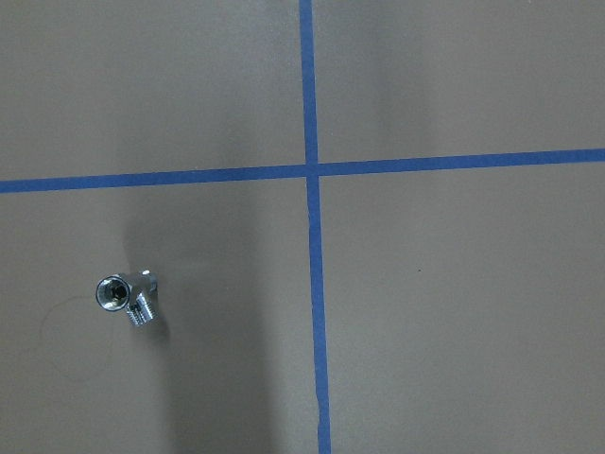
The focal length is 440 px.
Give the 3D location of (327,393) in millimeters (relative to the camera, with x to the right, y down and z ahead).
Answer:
(20, 137, 355)

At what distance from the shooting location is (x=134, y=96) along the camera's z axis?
0.355m

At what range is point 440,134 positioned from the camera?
348 millimetres

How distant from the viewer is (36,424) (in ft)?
1.190

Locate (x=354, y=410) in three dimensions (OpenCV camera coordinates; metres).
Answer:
(0.042, 0.151, 0.355)

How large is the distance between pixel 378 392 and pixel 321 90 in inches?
9.80

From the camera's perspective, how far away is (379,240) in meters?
0.352

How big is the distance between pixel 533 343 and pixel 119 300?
1.053 feet

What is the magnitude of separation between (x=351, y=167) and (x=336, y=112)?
0.046 metres

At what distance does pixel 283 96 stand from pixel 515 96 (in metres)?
0.185

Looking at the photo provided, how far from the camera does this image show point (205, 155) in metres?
0.354

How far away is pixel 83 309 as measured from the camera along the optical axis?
1.180 ft

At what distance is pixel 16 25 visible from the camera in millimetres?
356

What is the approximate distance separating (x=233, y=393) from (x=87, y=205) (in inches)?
7.69

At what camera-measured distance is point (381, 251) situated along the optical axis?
35.2 cm

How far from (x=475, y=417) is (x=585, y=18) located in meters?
0.330

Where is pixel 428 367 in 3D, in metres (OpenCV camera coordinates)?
(0.102, 0.115, 0.353)

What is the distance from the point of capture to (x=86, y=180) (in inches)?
14.07
